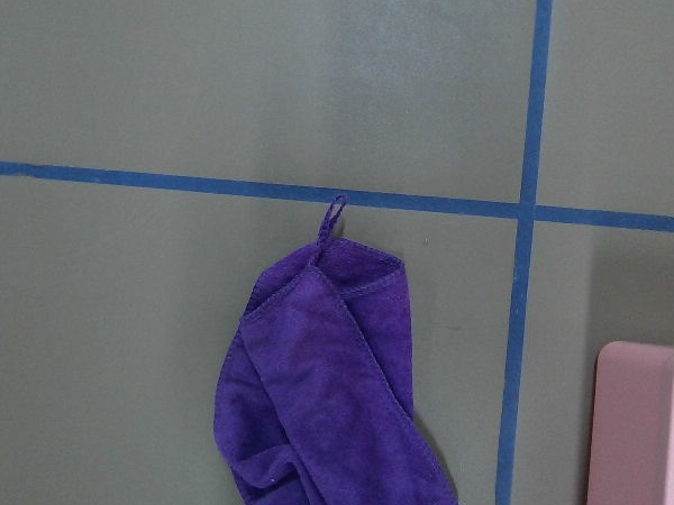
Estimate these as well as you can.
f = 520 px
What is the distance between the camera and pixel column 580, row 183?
13.1 in
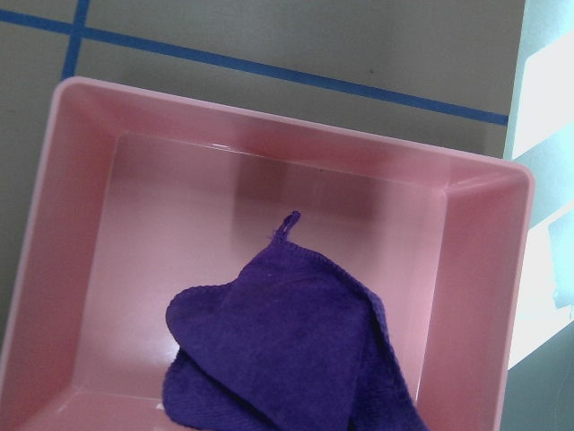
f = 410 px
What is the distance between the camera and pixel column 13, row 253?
13.6 in
